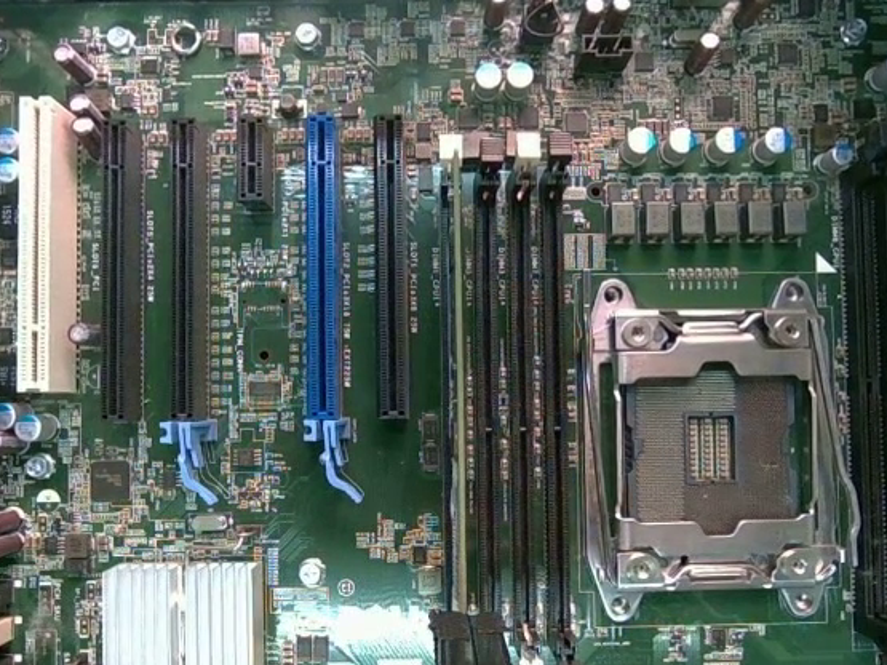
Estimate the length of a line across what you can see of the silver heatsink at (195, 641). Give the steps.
True span ≈ 4.6 cm
Edges: (103, 641), (262, 641)
Span in pixels = 262 - 103 = 159 px
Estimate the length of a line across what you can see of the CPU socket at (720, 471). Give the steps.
True span ≈ 8.3 cm
Edges: (716, 311), (723, 587)
Span in pixels = √((723 - 716)² + (587 - 311)²) = 276 px
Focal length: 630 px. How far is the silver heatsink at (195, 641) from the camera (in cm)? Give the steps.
Depth = focal length × true span / span in pixels = 630 × 4.6 / 159 = 18.2 cm
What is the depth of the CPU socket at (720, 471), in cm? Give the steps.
Depth = focal length × true span / span in pixels = 630 × 8.3 / 276 = 18.9 cm
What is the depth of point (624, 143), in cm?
19.2
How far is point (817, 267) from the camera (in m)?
0.195
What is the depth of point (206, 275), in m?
0.194
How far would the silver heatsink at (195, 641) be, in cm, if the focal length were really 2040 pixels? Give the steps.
Depth = focal length × true span / span in pixels = 2040 × 4.6 / 159 = 59.0 cm
